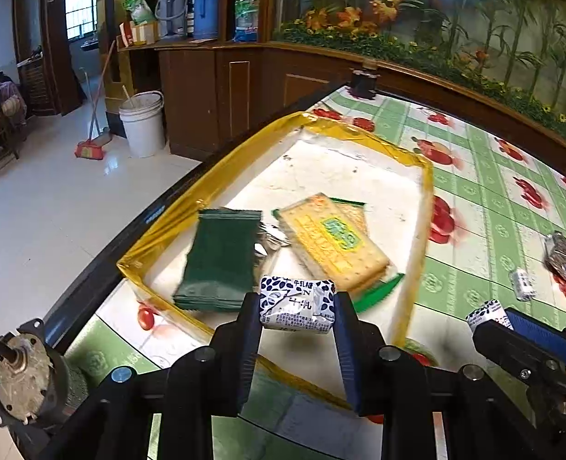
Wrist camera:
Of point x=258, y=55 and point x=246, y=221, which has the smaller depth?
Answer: point x=246, y=221
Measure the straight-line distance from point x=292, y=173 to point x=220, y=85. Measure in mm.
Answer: 1262 millimeters
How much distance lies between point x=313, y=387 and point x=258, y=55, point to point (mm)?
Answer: 1493 millimeters
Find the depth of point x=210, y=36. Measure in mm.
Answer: 1255 millimeters
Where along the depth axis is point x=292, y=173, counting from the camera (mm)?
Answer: 323 millimeters
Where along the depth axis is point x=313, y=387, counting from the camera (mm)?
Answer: 132 millimeters
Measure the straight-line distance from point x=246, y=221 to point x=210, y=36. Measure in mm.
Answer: 1524 millimeters
